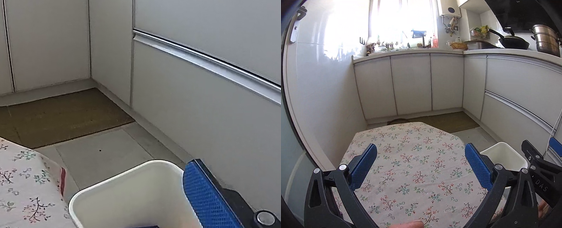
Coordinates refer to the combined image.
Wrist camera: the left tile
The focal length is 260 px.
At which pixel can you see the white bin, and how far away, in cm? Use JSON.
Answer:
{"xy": [151, 193], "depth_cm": 53.2}

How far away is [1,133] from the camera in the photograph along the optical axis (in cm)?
98.3

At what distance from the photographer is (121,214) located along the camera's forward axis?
51.3cm

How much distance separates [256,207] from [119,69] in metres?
0.747

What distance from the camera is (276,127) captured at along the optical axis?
53.6 cm

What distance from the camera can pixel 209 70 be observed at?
0.672 m

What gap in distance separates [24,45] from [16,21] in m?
0.124

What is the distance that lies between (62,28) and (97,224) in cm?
94.7

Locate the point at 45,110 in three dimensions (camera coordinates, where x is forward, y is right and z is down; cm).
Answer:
(117.9, -44.6, -1.3)

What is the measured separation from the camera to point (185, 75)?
2.498ft

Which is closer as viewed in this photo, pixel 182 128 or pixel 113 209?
pixel 113 209

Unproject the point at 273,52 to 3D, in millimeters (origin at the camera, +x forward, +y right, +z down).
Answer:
(499, 292, -120)

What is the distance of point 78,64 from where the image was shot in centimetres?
127.4

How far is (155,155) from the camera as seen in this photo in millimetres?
966

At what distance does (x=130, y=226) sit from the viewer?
0.555 meters

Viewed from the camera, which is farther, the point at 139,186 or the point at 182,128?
the point at 182,128

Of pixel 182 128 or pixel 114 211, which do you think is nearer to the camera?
pixel 114 211

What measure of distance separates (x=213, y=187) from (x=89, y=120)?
1.071 m

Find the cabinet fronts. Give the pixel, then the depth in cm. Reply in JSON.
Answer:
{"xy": [245, 74], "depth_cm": 57.6}
